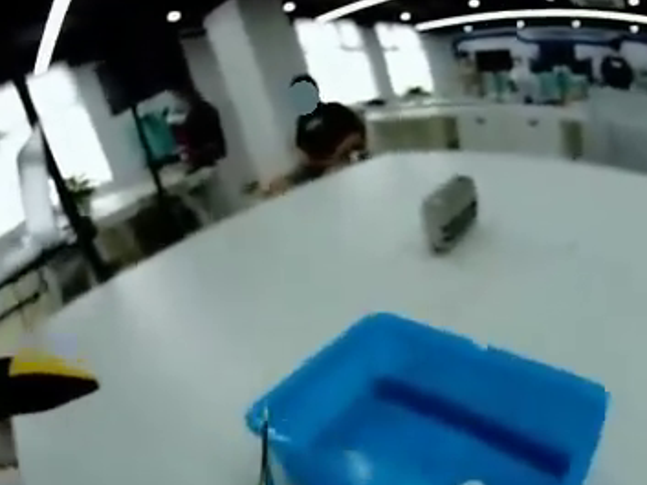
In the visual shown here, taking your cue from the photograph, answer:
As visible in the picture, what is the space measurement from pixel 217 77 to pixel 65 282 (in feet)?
10.259

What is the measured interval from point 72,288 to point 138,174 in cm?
226.5

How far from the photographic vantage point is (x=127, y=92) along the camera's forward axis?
66.13 inches

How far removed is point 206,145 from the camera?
233.6 centimetres

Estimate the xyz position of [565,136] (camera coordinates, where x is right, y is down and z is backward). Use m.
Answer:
(1.515, -0.746, -2.044)

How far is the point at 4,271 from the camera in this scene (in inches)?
23.51

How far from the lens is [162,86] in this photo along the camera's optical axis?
1.678m

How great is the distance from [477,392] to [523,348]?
0.294 ft

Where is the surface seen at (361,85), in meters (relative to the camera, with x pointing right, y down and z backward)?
(0.612, -2.287, -5.294)

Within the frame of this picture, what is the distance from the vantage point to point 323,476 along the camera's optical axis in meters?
0.160

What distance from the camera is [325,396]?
0.232 meters

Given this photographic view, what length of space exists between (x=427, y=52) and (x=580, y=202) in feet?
20.531

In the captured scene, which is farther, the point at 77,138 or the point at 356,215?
the point at 77,138

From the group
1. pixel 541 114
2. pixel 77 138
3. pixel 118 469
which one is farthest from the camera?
pixel 77 138

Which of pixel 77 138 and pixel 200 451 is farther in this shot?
pixel 77 138

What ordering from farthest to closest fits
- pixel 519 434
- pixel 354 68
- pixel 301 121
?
pixel 354 68 > pixel 301 121 > pixel 519 434

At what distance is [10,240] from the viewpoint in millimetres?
2917

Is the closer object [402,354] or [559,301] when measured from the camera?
[402,354]

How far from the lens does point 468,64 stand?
4.405 m

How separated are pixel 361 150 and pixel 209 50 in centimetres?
263.9

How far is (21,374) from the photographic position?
0.139 metres

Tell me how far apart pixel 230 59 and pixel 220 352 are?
158.46 inches

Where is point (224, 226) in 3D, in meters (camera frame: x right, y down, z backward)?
(-0.205, -0.038, -0.803)
